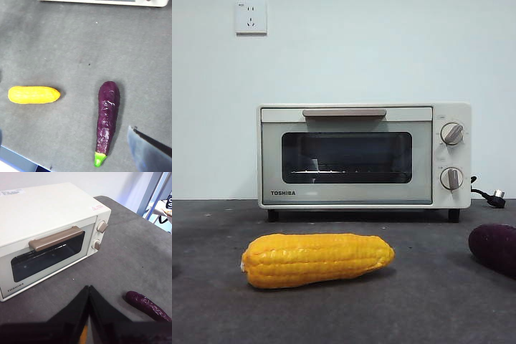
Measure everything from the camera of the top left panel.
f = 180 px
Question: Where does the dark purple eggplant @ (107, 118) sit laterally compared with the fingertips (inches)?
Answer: Right by 3.0 in

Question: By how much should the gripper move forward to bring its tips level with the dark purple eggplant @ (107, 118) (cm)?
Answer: Approximately 19.2 cm

